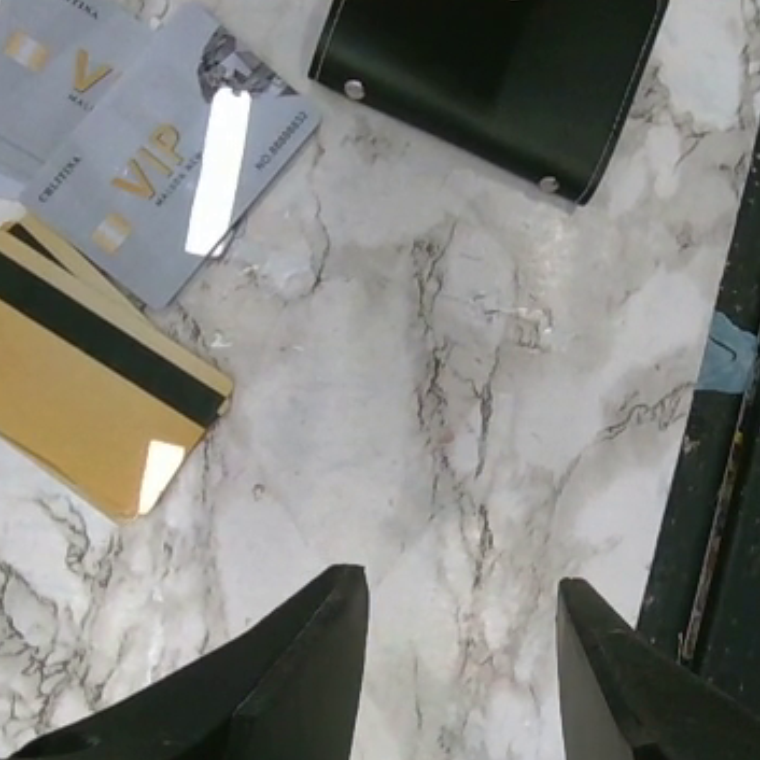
Input: How deep is the card holder seen at (519, 65) relative to the fingertips, in the gripper's pointing direction?
Options: 0.21 m | 0.11 m
Output: 0.21 m
Input: Would the hand remain short of the gold card seen at (65, 371) following a 0.07 m forward move along its axis?
Options: No | Yes
Output: Yes
